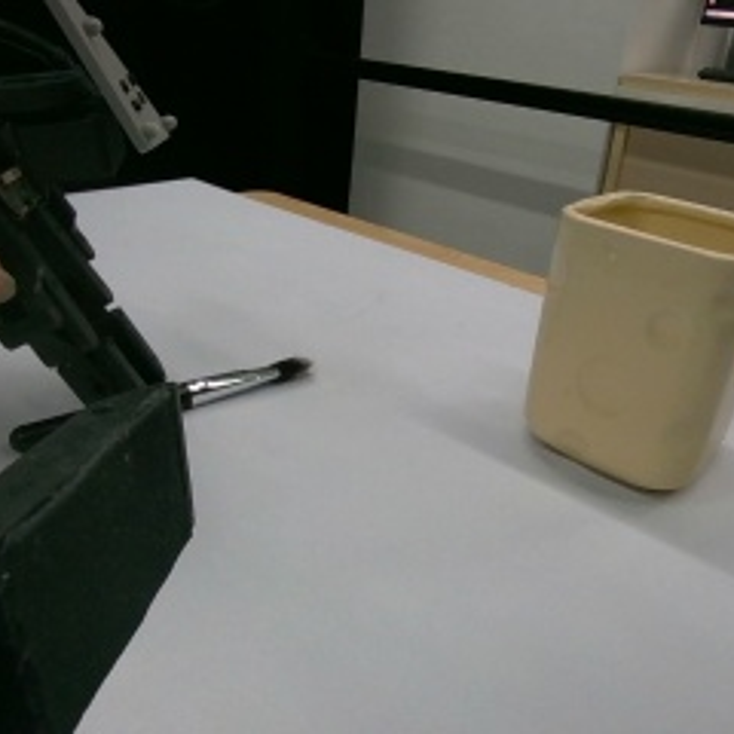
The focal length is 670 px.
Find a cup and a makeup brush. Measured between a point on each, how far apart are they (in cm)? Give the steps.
Cup: pixel (665, 264), depth ≈ 24.1 cm
Makeup brush: pixel (212, 389), depth ≈ 31.6 cm
Offset across the image ≈ 19.5 cm
Depth offset = 31.6 - 24.1 = 7.5 cm
Distance = sqrt(offset across the image^2 + depth offset^2) = sqrt(19.5^2 + 7.5^2) = 20.9 cm
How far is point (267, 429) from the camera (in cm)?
30.0
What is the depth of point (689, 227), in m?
0.306
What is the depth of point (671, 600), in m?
0.228
